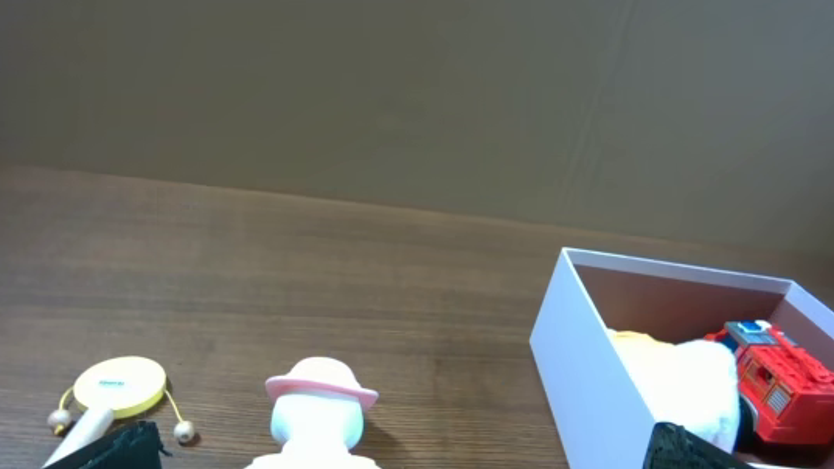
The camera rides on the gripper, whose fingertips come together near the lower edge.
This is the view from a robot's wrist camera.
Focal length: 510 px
The lateral shift required before the jaws line up with the red fire truck is 244 millimeters right.
The scene depth at the red fire truck is 308 millimeters.
